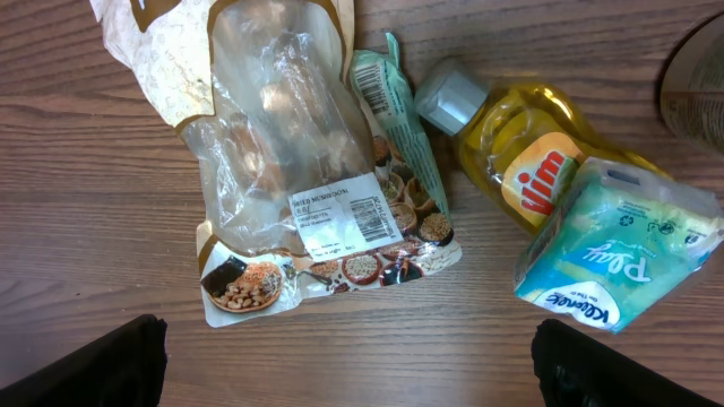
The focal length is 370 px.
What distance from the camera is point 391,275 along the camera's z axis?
0.190 m

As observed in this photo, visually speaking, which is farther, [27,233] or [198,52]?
[27,233]

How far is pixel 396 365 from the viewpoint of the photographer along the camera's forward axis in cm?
29.7

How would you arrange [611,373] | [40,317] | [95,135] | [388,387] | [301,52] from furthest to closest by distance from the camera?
[40,317] > [388,387] > [95,135] > [301,52] > [611,373]

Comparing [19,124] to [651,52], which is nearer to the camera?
[651,52]

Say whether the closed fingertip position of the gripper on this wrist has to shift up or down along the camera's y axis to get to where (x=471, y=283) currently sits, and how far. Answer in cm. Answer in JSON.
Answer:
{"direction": "down", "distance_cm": 2.1}

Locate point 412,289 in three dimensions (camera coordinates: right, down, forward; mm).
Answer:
(38, 63, 262)

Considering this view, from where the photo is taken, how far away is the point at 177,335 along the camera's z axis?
33.2cm

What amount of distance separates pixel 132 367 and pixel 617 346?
293 mm

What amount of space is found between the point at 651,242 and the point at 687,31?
0.108 m

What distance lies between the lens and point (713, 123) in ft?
0.479

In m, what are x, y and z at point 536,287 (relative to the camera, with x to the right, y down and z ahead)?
(0.084, 0.041, 0.172)

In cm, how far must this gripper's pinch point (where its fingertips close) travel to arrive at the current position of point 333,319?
20.2

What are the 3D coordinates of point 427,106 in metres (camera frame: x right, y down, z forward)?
(0.032, -0.044, 0.171)

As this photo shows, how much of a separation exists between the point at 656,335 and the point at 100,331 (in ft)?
1.521

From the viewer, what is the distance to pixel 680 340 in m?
0.241

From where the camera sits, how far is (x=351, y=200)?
172 mm

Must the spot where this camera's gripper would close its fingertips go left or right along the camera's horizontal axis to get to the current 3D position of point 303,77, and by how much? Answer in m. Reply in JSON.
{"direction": "left", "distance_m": 0.024}

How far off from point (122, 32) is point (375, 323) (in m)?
0.244

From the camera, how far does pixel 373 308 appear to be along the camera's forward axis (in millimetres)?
276

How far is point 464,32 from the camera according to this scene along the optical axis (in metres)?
0.187

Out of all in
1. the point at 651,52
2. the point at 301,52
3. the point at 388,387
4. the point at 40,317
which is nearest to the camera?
the point at 301,52

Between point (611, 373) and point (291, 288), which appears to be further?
point (291, 288)

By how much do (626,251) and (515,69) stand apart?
0.103 m

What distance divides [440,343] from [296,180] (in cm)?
18.0

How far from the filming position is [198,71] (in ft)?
0.578

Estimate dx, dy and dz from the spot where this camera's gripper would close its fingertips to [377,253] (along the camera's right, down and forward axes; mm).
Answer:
(9, -9, 90)
